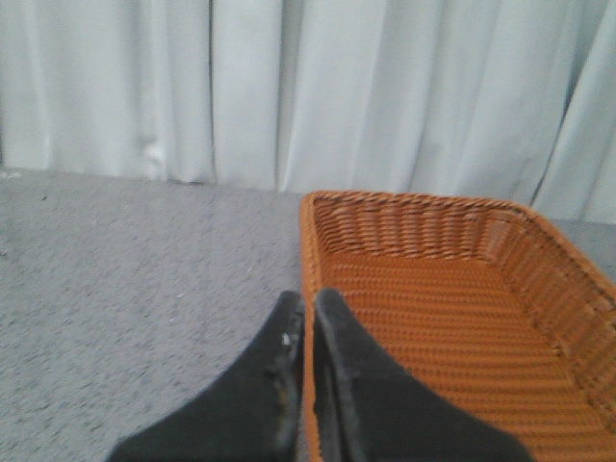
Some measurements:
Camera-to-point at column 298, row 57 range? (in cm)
56.6 centimetres
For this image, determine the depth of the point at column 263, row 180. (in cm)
63.5 centimetres
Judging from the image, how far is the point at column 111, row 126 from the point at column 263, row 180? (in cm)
20.3 centimetres
